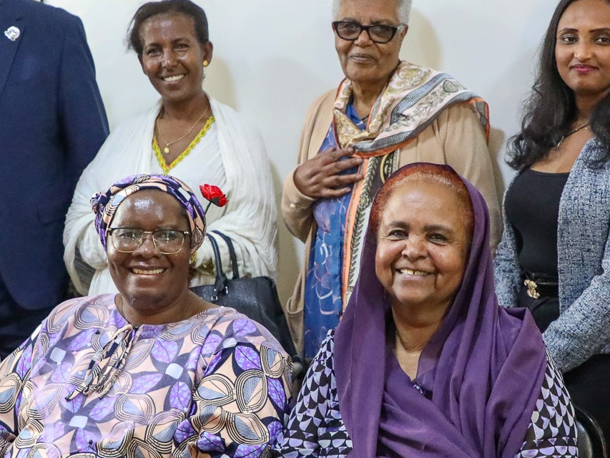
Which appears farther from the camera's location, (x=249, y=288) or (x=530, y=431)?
(x=249, y=288)

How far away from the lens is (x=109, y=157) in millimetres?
3547

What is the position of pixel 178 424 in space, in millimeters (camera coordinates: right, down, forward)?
(-266, 411, 2430)

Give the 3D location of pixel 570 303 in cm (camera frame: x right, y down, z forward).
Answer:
(70, 19, 301)

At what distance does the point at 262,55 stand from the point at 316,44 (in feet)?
0.76

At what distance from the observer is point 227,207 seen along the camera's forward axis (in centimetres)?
342

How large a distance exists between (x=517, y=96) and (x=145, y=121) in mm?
1180

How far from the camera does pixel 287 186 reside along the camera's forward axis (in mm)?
3445

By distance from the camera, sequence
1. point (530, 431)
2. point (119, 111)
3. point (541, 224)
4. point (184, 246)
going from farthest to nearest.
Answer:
point (119, 111) > point (541, 224) > point (184, 246) > point (530, 431)

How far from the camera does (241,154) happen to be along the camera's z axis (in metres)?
3.46

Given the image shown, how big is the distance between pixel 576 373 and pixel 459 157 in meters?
0.67

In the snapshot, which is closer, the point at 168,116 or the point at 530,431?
the point at 530,431

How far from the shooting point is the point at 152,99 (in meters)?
4.45

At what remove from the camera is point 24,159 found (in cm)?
358

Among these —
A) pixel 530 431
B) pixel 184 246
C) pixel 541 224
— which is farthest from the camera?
pixel 541 224

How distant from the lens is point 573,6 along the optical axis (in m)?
3.10

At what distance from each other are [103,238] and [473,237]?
2.87ft

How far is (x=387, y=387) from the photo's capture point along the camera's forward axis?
7.65 ft

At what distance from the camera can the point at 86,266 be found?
3.49 m

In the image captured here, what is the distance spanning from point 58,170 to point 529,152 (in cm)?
151

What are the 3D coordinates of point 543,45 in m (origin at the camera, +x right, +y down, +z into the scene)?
(0.67, -0.52, 3.19)

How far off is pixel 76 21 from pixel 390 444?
6.65 feet

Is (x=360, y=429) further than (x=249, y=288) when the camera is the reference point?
No
